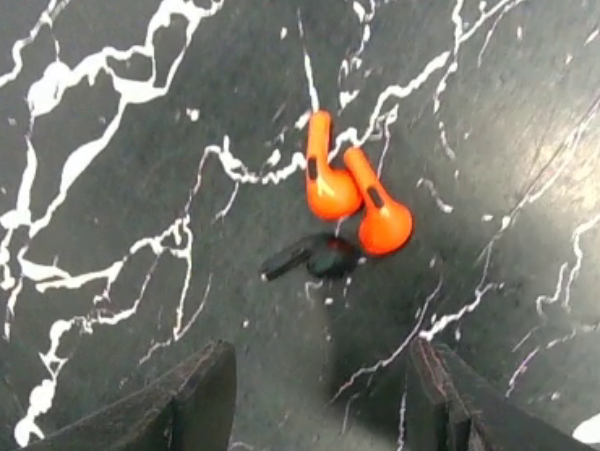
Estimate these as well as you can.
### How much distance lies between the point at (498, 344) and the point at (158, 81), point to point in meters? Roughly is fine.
It's about 0.14m.

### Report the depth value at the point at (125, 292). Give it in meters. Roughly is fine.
Maybe 0.23m.

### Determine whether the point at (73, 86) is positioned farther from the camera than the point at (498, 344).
Yep

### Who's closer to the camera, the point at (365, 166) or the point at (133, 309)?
The point at (365, 166) is closer.

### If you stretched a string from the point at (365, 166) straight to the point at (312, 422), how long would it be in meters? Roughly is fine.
That's roughly 0.08m.

